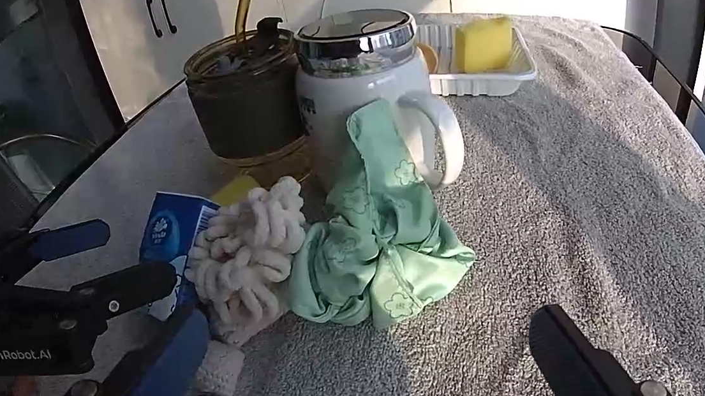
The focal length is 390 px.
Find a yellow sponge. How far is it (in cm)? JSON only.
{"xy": [480, 42], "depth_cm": 39.6}
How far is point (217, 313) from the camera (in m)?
0.179
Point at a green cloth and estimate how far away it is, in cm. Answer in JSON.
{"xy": [385, 258], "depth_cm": 17.5}
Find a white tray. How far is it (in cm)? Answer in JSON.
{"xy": [501, 82], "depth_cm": 35.5}
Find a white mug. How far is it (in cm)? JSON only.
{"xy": [328, 99], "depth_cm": 22.1}
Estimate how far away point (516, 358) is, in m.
0.169
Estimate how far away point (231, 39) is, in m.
0.284
